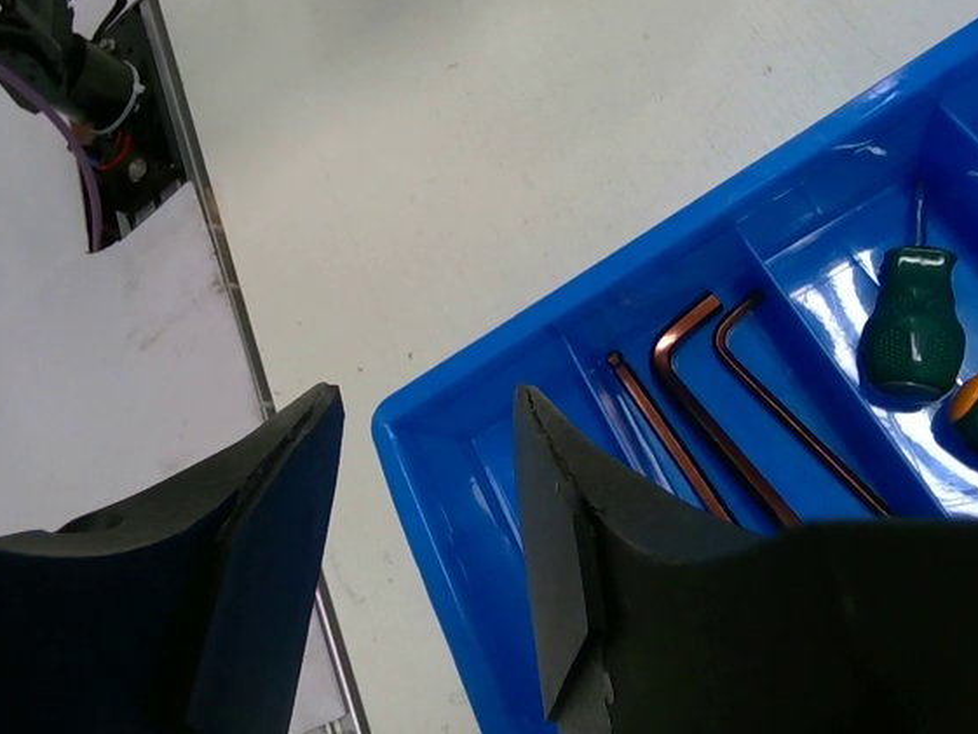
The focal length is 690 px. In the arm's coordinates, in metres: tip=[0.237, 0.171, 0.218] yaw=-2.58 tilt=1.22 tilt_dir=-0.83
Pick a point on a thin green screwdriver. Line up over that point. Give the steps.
Thin green screwdriver: pixel (914, 337)
Going straight down, the gripper lands at: (632, 473)
Gap right in the picture ≈ 0.118 m
Gap up in the picture ≈ 0.043 m
Picture right, in the arm's axes = (cos(yaw), sin(yaw)) = (cos(-2.58), sin(-2.58)) = (-0.846, -0.533)
Picture up, in the arm's axes = (-sin(yaw), cos(yaw)) = (0.533, -0.846)
Move = gap right × picture right + gap up × picture up = 0.118 × (-0.846, -0.533) + 0.043 × (0.533, -0.846) = (-0.077, -0.099) m
Target = tip + move = (0.237, 0.171) + (-0.077, -0.099) = (0.160, 0.072) m
Length of the move = √((-0.077)² + (-0.099)²) = 0.125 m
Lined up before moving (within 0.02 m)? 0.125 ≥ 0.02, so no
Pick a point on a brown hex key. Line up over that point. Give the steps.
Brown hex key: pixel (731, 319)
Going straight down, the gripper lands at: (632, 473)
Gap right in the picture ≈ 0.052 m
Gap up in the picture ≈ 0.066 m
Picture right, in the arm's axes = (cos(yaw), sin(yaw)) = (cos(-2.58), sin(-2.58)) = (-0.846, -0.533)
Picture up, in the arm's axes = (-sin(yaw), cos(yaw)) = (0.533, -0.846)
Move = gap right × picture right + gap up × picture up = 0.052 × (-0.846, -0.533) + 0.066 × (0.533, -0.846) = (-0.009, -0.084) m
Target = tip + move = (0.237, 0.171) + (-0.009, -0.084) = (0.228, 0.087) m
Length of the move = √((-0.009)² + (-0.084)²) = 0.084 m
Lined up before moving (within 0.02 m)? 0.084 ≥ 0.02, so no
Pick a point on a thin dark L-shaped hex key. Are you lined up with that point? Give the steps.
Thin dark L-shaped hex key: pixel (685, 325)
Going straight down, the gripper lands at: (632, 473)
Gap right in the picture ≈ 0.032 m
Gap up in the picture ≈ 0.065 m
Picture right, in the arm's axes = (cos(yaw), sin(yaw)) = (cos(-2.58), sin(-2.58)) = (-0.846, -0.533)
Picture up, in the arm's axes = (-sin(yaw), cos(yaw)) = (0.533, -0.846)
Move = gap right × picture right + gap up × picture up = 0.032 × (-0.846, -0.533) + 0.065 × (0.533, -0.846) = (0.008, -0.072) m
Target = tip + move = (0.237, 0.171) + (0.008, -0.072) = (0.245, 0.099) m
Length of the move = √(0.008² + (-0.072)²) = 0.072 m
Lined up (within 0.02 m)? 0.072 ≥ 0.02, so no
